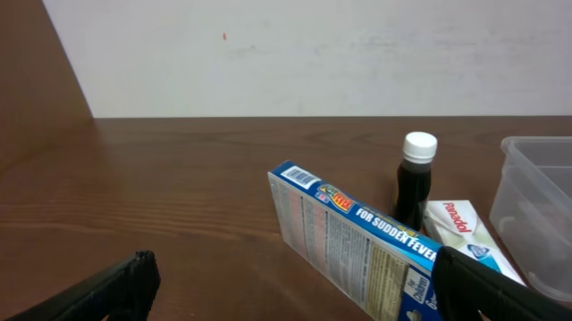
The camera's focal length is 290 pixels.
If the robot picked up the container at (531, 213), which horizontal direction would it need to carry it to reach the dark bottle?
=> left
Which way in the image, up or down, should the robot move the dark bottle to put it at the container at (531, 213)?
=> down
